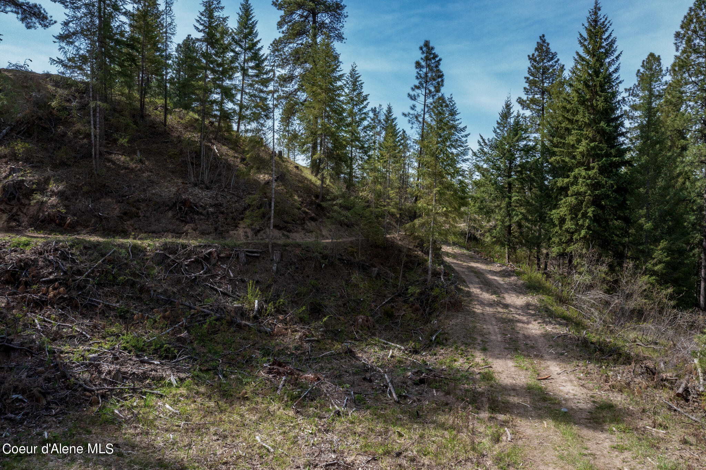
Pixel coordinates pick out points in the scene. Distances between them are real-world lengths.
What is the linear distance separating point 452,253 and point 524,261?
742 cm

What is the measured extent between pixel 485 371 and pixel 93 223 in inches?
813

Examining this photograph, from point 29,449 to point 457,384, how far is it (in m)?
11.8

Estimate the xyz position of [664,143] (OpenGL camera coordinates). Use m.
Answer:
(23.35, 6.89, -23.83)

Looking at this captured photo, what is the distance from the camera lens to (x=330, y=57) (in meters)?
21.5

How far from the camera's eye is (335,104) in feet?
72.9

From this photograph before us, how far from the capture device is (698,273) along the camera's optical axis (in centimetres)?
2348

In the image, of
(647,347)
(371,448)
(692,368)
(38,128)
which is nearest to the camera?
(371,448)

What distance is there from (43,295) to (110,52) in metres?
17.4

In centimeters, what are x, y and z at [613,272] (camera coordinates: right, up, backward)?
(1854, -266, -2259)

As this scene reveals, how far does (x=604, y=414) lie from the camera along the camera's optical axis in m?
9.79

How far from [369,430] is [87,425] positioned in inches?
270

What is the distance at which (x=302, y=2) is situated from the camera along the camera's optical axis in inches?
1027

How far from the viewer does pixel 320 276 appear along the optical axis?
63.1 feet

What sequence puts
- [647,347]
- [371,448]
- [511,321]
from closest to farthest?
[371,448], [647,347], [511,321]

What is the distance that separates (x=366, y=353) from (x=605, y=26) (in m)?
26.8

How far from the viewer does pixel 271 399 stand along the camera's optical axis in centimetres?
978

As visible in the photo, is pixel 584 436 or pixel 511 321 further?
pixel 511 321

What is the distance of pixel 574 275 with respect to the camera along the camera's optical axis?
19.7 metres

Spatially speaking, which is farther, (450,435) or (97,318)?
(97,318)

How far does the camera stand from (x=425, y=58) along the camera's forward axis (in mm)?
27328

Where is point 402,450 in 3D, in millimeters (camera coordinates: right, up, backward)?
(1240, -5444, -8023)

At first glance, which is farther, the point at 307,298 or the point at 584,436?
the point at 307,298
